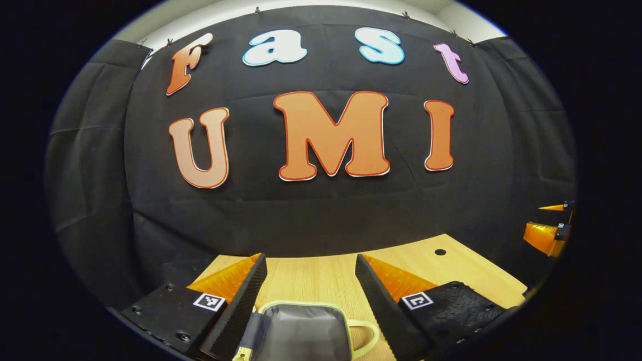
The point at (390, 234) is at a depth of 71.9 centimetres.
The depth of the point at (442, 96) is 49.8 centimetres.
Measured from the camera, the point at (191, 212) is 59.8 centimetres away.
